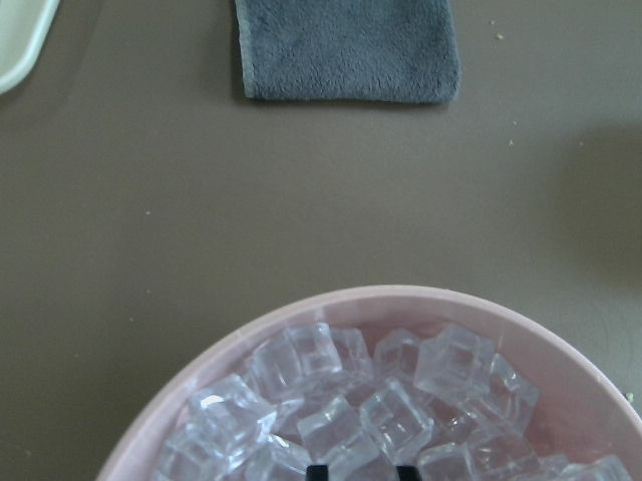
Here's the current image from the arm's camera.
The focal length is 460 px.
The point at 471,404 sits 185 millimeters from the camera.
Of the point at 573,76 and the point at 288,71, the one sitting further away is the point at 573,76.
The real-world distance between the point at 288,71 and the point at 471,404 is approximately 186 millimeters.
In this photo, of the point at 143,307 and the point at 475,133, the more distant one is the point at 475,133.
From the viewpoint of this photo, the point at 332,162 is 260 millimeters away.
